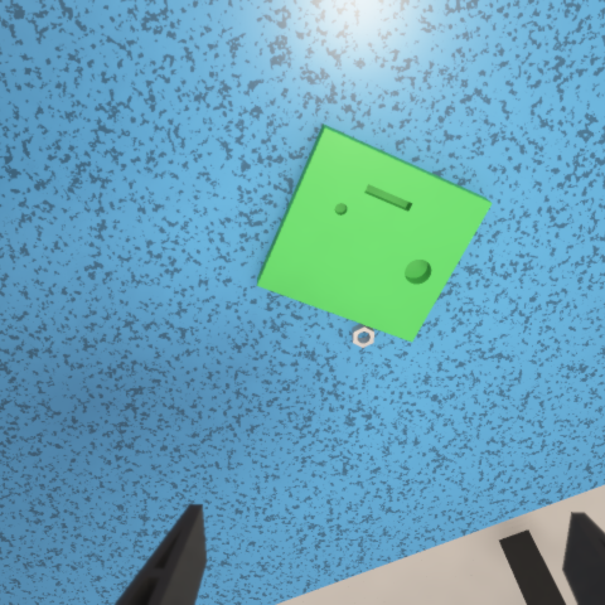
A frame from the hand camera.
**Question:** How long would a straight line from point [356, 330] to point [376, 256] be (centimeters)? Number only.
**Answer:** 6.5

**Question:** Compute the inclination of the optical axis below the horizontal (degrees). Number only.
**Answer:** 64

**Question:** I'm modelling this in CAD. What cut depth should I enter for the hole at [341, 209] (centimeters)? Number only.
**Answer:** 0.6

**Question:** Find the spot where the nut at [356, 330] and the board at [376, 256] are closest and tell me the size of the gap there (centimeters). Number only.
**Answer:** 0.4

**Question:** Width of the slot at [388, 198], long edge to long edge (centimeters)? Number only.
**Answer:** 0.6

